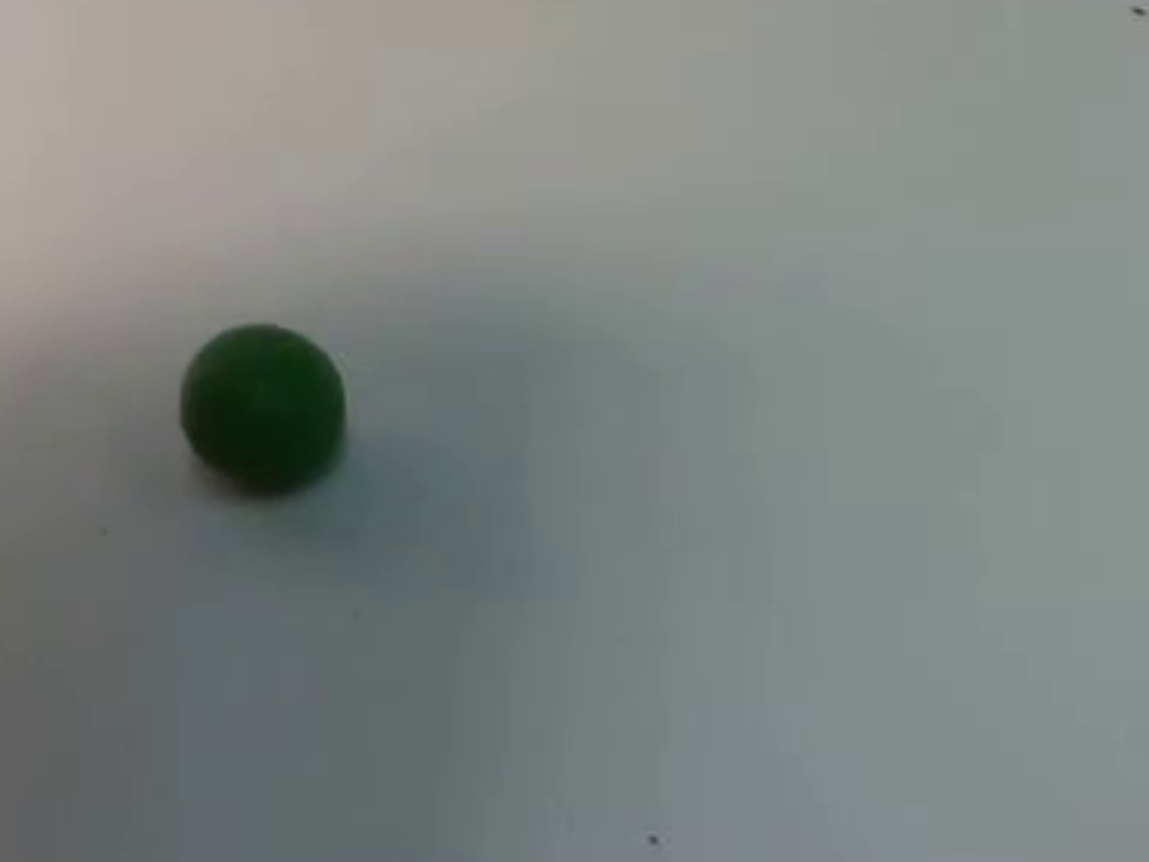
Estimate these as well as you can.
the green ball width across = 1.6 inches
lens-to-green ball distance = 19.8 inches
